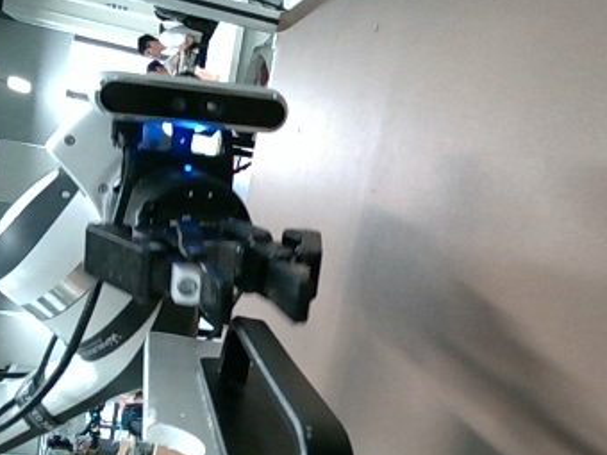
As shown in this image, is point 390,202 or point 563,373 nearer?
point 563,373

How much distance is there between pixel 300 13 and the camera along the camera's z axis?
1.076 m

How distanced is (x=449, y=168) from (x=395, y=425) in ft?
0.608

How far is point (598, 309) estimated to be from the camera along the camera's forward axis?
291mm

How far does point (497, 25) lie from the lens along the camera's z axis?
43.8 centimetres

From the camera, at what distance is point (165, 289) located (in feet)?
1.064

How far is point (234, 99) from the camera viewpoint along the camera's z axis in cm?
39.9

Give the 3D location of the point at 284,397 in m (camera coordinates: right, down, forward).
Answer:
(-0.006, 0.050, 0.200)

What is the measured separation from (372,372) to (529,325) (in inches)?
8.88

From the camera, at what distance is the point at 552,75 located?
0.363 m

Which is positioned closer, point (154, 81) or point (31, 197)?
point (154, 81)

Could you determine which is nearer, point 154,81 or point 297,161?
point 154,81

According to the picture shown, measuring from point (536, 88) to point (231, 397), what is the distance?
0.239 metres

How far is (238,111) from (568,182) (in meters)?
0.183

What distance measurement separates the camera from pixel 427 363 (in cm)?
45.3

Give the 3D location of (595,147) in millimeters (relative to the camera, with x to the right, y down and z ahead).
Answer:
(134, -37, 315)

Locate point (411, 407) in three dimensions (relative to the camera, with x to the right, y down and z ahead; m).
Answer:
(0.074, 0.124, 0.464)

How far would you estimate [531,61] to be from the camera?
38.7 cm

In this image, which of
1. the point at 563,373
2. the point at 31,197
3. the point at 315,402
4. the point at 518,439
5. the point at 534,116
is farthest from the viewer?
the point at 31,197

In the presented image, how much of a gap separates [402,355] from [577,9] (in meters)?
0.259

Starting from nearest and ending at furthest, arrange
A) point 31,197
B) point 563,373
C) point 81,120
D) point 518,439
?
point 563,373, point 518,439, point 81,120, point 31,197

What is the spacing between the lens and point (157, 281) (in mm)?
323

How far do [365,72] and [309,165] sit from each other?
0.603 ft
